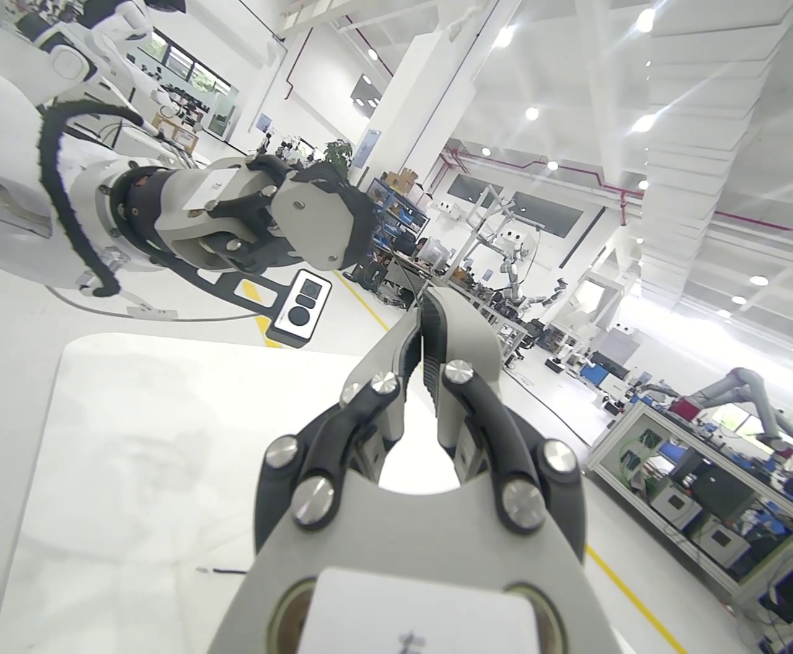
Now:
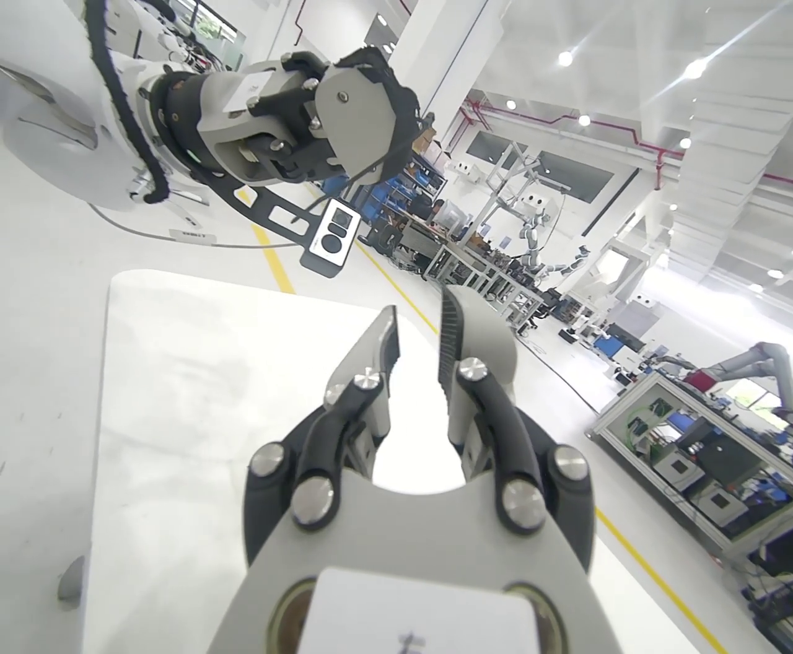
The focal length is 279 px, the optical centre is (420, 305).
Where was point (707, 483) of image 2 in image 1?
[706, 519]
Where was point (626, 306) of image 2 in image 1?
[607, 333]
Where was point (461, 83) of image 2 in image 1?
[439, 135]
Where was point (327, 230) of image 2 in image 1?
[295, 302]
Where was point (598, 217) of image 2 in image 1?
[572, 250]
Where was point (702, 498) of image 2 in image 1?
[703, 536]
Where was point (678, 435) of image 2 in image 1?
[671, 466]
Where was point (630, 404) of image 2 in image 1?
[621, 437]
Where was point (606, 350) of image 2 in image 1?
[593, 379]
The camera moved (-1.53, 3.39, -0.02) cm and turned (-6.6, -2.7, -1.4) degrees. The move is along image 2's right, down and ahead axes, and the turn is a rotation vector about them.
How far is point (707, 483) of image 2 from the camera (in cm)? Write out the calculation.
Match in image 1: (706, 519)
Lens distortion: small
Without the rotation = (706, 519) rotated by (6.6, 2.7, 1.4) degrees = (705, 487)
Parallax in y = 487 - 483 = 4 px, too small to triangulate
Estimated depth ≈ 217.9 cm
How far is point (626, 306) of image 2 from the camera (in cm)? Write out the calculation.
Match in image 1: (607, 333)
Lens distortion: small
Without the rotation = (607, 333) rotated by (6.6, 2.7, 1.4) degrees = (625, 306)
Parallax in x = 625 - 626 = -1 px, too small to triangulate
Estimated depth ≈ 630.2 cm
